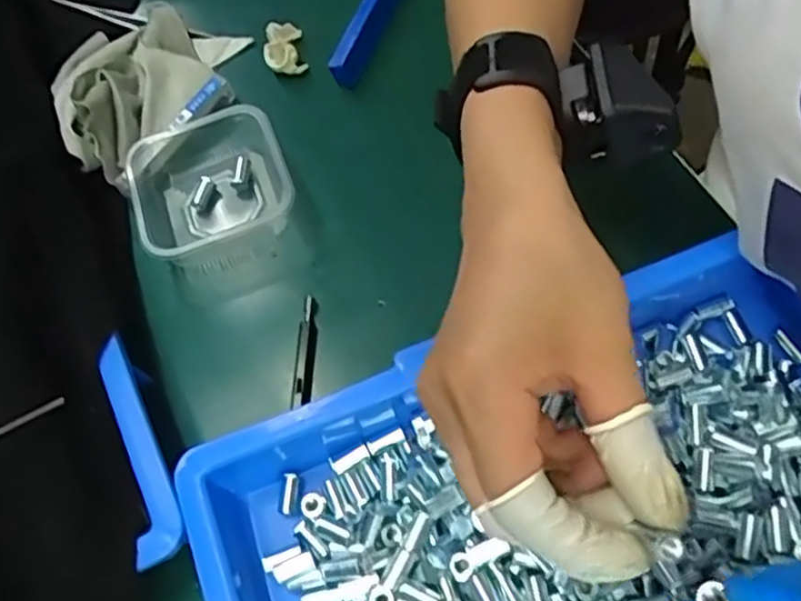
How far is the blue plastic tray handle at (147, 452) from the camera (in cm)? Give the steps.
Edge pixels: (115, 334), (159, 564)
Real span: about 9.9 cm
Span in the image = sqrt((159 - 115)^2 + (564 - 334)^2) = 234 px
Focal length: about 720 px
Depth = focal length * real span / span in the image = 720 * 9.9 / 234 = 30.5 cm
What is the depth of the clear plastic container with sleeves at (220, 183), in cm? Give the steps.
Edge pixels: (135, 217), (284, 161)
Real span: about 8.7 cm
Span in the image = sqrt((284 - 135)^2 + (217 - 161)^2) = 159 px
Depth = focal length * real span / span in the image = 720 * 8.7 / 159 = 39.4 cm
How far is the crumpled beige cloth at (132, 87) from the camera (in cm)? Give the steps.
Edge pixels: (177, 12), (73, 155)
Real span: about 10.5 cm
Span in the image = sqrt((177 - 73)^2 + (155 - 12)^2) = 177 px
Depth = focal length * real span / span in the image = 720 * 10.5 / 177 = 42.7 cm
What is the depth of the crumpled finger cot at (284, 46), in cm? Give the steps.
Edge pixels: (286, 22), (286, 75)
Real span: about 3.3 cm
Span in the image = 75 - 22 = 53 px
Depth = focal length * real span / span in the image = 720 * 3.3 / 53 = 44.8 cm
